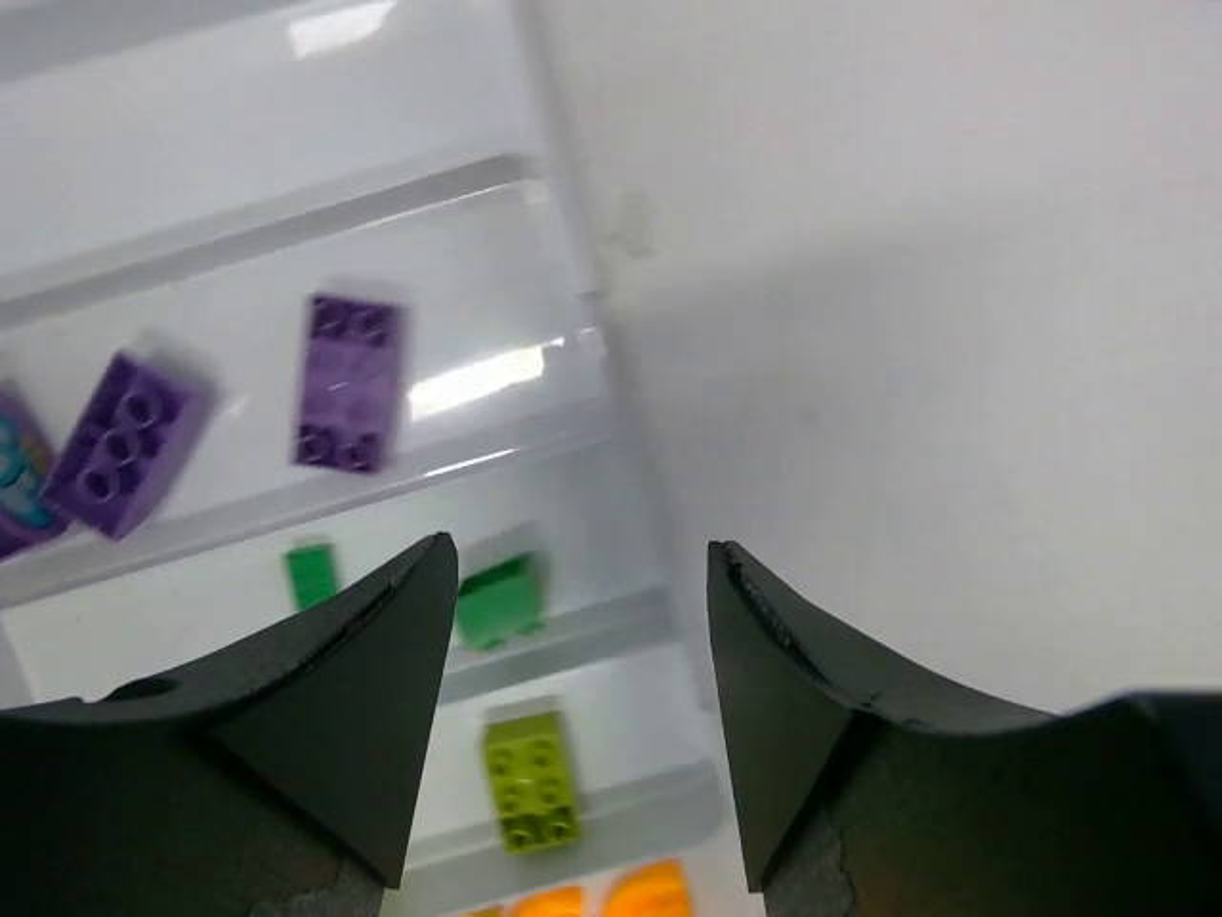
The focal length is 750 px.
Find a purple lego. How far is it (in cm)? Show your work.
Location: (350, 386)
Endpoints: (343, 469), (360, 303)
Apparent size = √((360 - 343)² + (469 - 303)²) = 167 px
True size ≈ 6.2 cm
Depth = focal length × true size / apparent size = 750 × 6.2 / 167 = 27.8 cm
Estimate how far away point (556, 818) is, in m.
0.299
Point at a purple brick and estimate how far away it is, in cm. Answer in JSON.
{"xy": [41, 530], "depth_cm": 27.0}
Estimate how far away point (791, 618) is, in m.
0.101
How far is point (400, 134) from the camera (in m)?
0.284
